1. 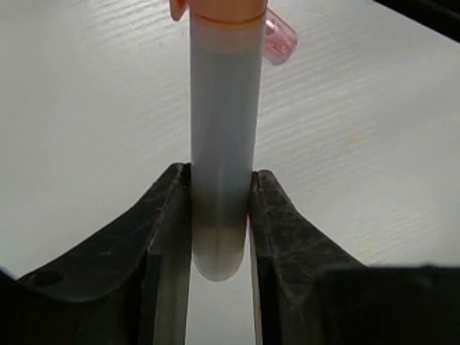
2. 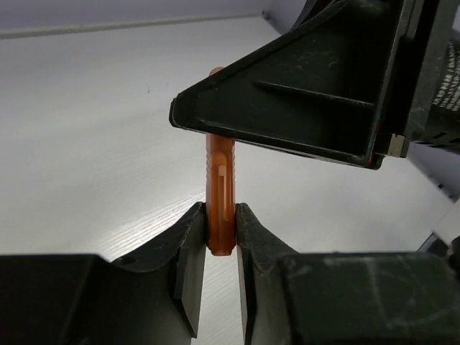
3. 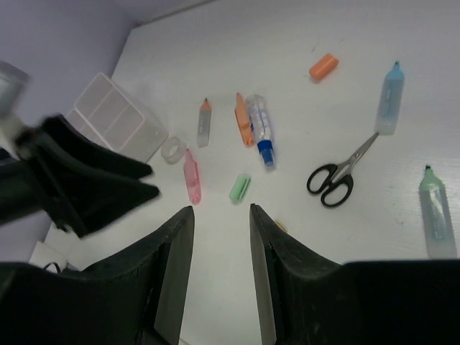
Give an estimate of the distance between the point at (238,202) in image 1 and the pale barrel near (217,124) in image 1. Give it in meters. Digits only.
0.017
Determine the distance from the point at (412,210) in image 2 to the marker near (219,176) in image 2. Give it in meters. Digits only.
0.560
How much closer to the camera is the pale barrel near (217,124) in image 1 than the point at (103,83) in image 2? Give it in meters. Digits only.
0.378
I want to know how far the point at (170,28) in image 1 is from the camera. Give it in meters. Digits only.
0.321
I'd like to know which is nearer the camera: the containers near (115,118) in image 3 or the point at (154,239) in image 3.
point at (154,239) in image 3
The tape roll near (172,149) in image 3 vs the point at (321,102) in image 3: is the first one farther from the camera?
yep
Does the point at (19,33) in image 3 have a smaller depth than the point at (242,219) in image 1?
nope
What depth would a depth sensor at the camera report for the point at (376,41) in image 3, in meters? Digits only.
0.411
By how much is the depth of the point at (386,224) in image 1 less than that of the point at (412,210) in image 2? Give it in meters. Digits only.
0.199
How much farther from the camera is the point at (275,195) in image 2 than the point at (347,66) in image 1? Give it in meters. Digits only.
0.125
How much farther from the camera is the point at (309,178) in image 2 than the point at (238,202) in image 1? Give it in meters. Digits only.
0.400
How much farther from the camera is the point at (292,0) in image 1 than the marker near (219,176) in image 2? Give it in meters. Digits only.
0.212
